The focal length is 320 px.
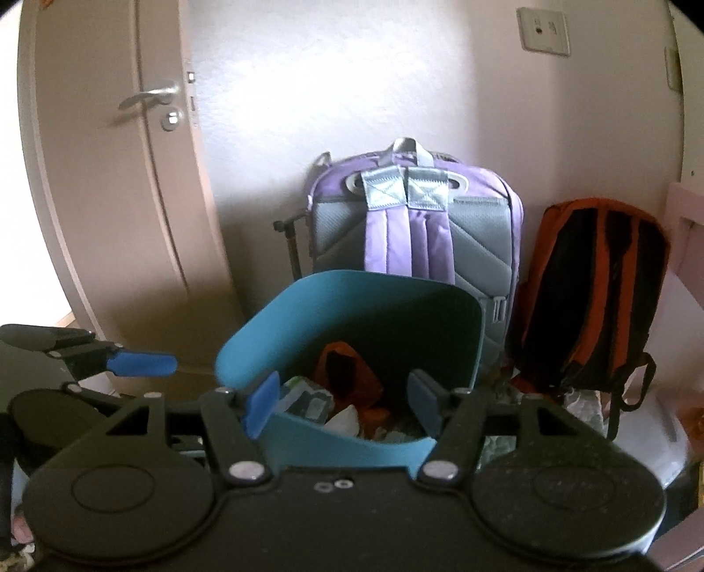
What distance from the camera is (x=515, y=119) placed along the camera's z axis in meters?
0.431

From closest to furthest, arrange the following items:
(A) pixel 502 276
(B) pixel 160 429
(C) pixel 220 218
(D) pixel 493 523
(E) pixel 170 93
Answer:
(D) pixel 493 523
(B) pixel 160 429
(A) pixel 502 276
(E) pixel 170 93
(C) pixel 220 218

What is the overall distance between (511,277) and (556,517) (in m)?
0.426

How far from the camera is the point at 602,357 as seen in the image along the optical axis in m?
0.433

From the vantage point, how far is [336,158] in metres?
0.596

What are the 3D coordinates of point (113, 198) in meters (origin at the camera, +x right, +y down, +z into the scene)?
(-0.586, -0.259, 0.663)

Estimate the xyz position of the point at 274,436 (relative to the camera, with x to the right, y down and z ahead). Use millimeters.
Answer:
(-53, 107, 238)

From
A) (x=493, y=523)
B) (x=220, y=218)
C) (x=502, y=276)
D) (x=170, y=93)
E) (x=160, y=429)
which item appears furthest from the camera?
(x=220, y=218)

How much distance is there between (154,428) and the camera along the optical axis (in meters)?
0.065

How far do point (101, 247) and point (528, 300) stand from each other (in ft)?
3.440

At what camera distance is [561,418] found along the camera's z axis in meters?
0.068

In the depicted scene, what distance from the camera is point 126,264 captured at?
0.766 metres

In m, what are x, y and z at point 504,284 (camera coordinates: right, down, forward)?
(0.223, -0.020, 0.412)

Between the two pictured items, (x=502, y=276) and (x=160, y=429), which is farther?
(x=502, y=276)

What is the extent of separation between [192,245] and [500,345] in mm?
676

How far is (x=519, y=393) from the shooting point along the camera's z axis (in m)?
0.501

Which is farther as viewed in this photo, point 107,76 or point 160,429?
point 107,76

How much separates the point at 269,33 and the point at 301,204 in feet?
1.275

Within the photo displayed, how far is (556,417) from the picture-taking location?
69 mm

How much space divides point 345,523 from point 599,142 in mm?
623

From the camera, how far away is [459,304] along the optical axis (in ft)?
1.125

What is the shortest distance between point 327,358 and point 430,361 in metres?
0.137

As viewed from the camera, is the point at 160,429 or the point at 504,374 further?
the point at 504,374
